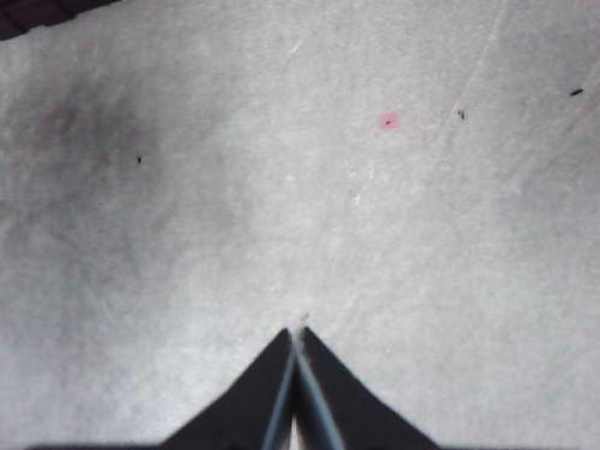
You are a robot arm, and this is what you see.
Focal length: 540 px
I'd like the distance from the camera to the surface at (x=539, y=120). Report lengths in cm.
26.5 cm.

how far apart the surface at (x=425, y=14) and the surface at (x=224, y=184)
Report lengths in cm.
14.5 cm.

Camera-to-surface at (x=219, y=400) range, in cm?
9.2 cm.

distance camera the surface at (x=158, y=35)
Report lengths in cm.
34.7 cm.

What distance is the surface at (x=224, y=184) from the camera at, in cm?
32.2 cm.

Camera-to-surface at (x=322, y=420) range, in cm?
8.9 cm.

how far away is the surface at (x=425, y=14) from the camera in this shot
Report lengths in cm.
28.9 cm.

